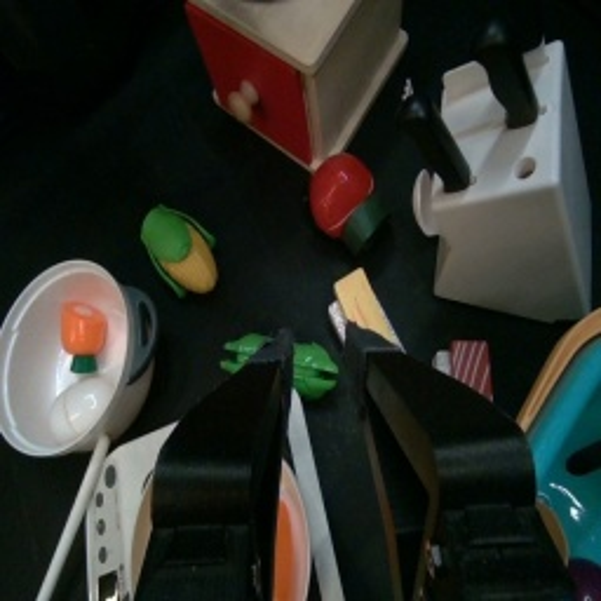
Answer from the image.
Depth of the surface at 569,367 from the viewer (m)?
The camera is 0.158 m from the surface at 569,367.

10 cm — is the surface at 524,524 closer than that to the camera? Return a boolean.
true

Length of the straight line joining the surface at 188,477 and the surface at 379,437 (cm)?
Straight line: 6.5 cm.

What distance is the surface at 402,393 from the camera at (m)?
Its depth is about 0.091 m.

